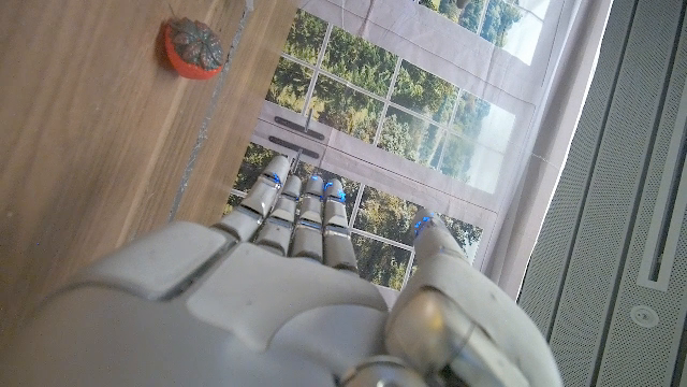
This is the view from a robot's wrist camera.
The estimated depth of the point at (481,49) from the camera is 69.0 cm.
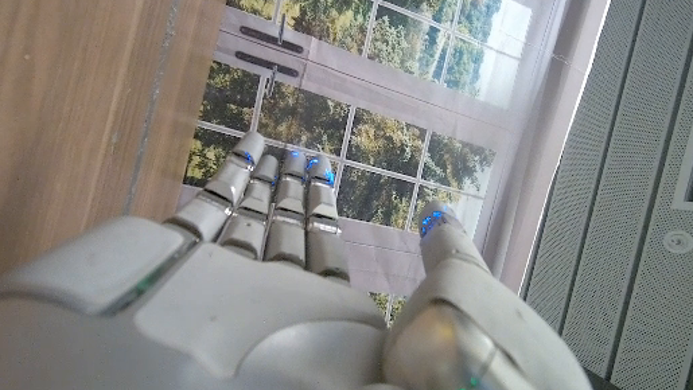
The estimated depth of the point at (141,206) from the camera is 37.6 cm.
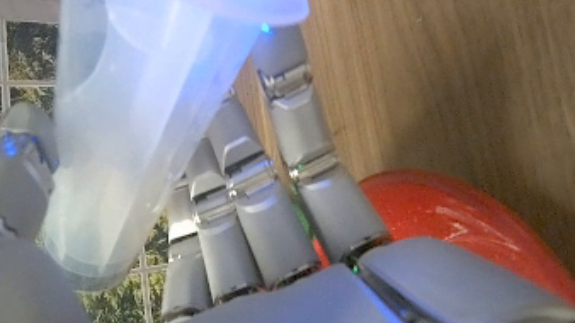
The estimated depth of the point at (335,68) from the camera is 32.3 cm.
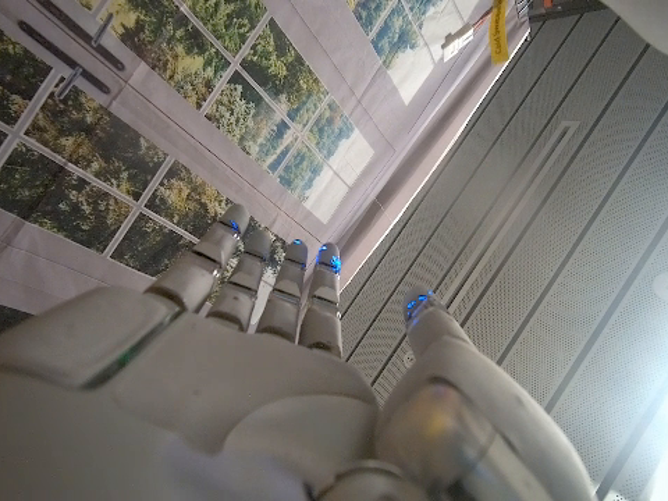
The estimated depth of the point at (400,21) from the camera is 78.6 cm.
